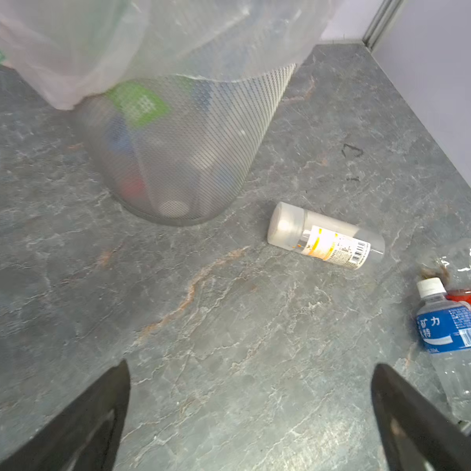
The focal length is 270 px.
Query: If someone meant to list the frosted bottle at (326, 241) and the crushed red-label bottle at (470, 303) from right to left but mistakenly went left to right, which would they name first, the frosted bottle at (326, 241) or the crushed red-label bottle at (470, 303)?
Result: the frosted bottle
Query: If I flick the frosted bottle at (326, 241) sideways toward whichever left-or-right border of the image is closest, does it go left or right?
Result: right
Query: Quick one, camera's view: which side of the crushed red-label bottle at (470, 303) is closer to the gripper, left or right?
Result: left
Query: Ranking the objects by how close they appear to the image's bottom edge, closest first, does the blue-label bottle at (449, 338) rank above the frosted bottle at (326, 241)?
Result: yes
